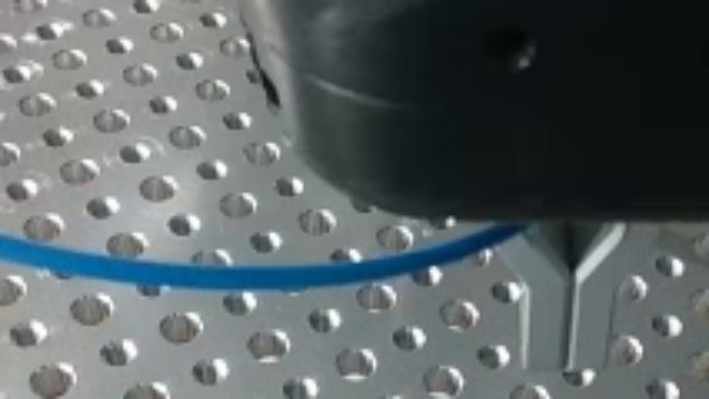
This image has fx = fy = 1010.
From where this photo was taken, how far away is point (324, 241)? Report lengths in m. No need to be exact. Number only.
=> 0.25
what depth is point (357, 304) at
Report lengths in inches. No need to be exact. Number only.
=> 9
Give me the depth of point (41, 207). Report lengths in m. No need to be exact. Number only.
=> 0.25
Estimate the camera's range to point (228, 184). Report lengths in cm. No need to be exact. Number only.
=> 26
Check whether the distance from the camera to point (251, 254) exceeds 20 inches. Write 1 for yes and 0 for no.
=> 0
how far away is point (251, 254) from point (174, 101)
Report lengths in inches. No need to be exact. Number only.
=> 2
